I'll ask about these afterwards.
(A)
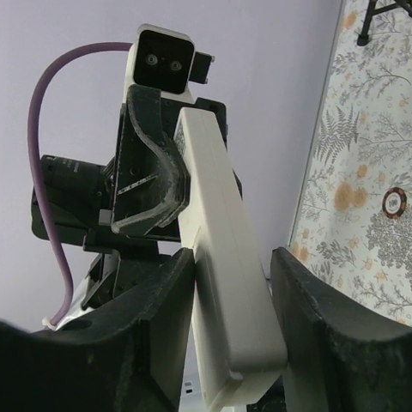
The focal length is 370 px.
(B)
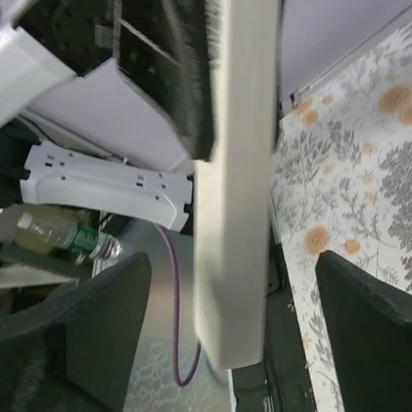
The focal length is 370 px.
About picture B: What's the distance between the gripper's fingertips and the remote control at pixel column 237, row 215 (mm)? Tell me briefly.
The remote control at pixel column 237, row 215 lies roughly 25 mm from the fingertips.
